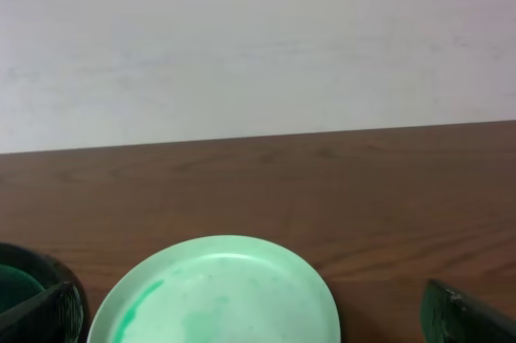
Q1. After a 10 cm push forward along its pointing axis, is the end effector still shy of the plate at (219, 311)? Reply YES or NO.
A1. YES

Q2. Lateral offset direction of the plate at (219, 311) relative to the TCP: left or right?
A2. The answer is left.

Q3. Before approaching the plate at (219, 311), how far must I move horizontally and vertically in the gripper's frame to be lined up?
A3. Go 2.1 cm to the left and 14.9 cm down.

